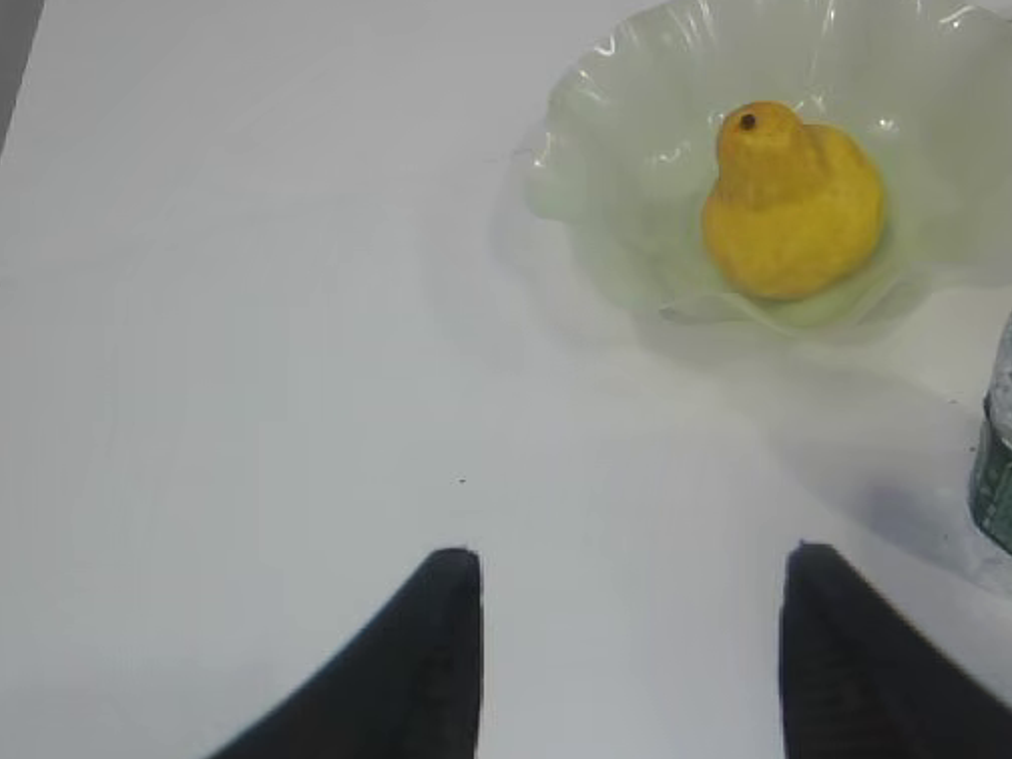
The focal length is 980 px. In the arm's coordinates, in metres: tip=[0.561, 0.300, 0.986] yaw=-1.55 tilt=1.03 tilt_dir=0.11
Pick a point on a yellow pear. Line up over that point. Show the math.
Yellow pear: at (792, 209)
Going straight down, the gripper lands: below the picture
Error right in the picture ≈ 0.043 m
Error up in the picture ≈ 0.230 m
Picture right, in the arm's axes = (cos(yaw), sin(yaw)) = (cos(-1.55), sin(-1.55)) = (0.021, -1.000)
Picture up, in the arm's axes = (-sin(yaw), cos(yaw)) = (1.000, 0.021)
Move = error right * picture right + error up * picture up = 0.043 * (0.021, -1.000) + 0.230 * (1.000, 0.021) = (0.231, -0.038) m
Target = tip + move = (0.561, 0.300) + (0.231, -0.038) = (0.792, 0.262) m
Distance to move = sqrt(0.231^2 + (-0.038)^2) = 0.234 m
Lined up already (within 0.02 m)? 0.234 >= 0.02, so no
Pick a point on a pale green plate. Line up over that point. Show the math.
Pale green plate: at (613, 87)
Going straight down, the gripper lands: below the picture
Error right in the picture ≈ -0.029 m
Error up in the picture ≈ 0.336 m
Picture right, in the arm's axes = (cos(yaw), sin(yaw)) = (cos(-1.55), sin(-1.55)) = (0.021, -1.000)
Picture up, in the arm's axes = (-sin(yaw), cos(yaw)) = (1.000, 0.021)
Move = error right * picture right + error up * picture up = -0.029 * (0.021, -1.000) + 0.336 * (1.000, 0.021) = (0.335, 0.036) m
Target = tip + move = (0.561, 0.300) + (0.335, 0.036) = (0.896, 0.336) m
Distance to move = sqrt(0.335^2 + 0.036^2) = 0.337 m
Lined up already (within 0.02 m)? 0.337 >= 0.02, so no
